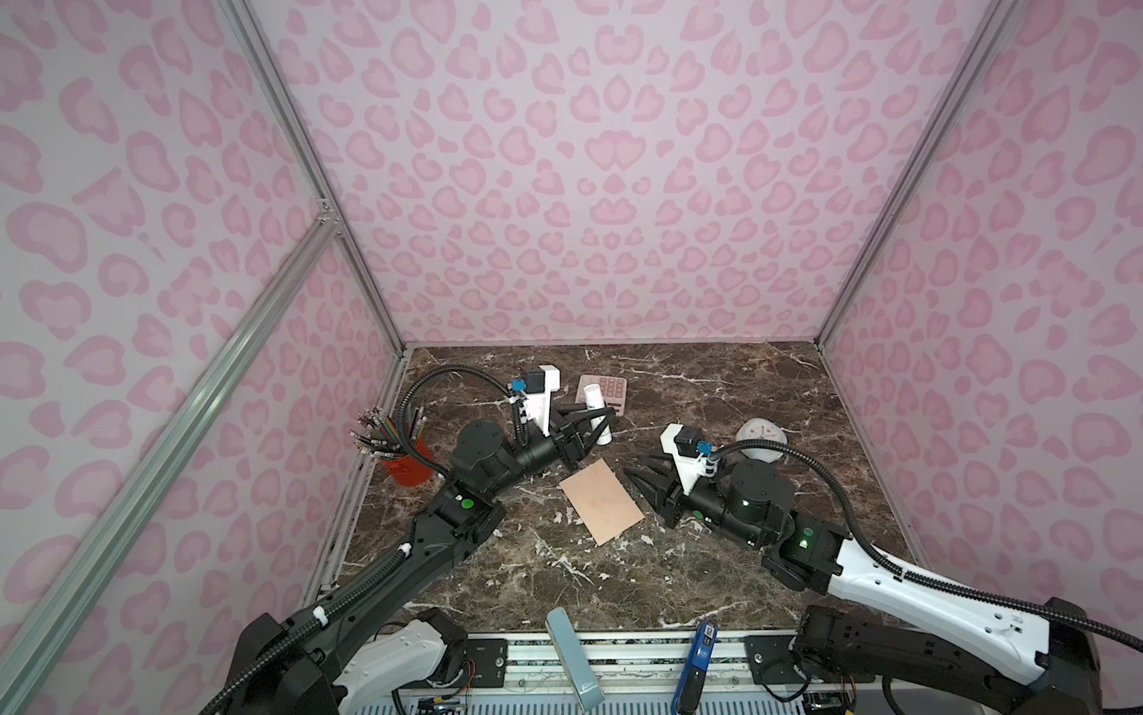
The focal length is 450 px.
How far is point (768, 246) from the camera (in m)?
1.053
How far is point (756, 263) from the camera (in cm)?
108.6
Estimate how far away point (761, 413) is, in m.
1.082
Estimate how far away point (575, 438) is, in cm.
61.2
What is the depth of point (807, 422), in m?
1.061
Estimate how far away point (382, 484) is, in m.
0.971
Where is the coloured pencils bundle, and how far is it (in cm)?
(376, 434), 86.0 cm
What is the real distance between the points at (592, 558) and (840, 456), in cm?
60.1
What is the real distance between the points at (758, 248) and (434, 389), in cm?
86.7
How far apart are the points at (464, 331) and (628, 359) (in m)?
0.466
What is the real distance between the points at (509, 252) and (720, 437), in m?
0.660
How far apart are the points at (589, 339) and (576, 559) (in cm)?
61.4
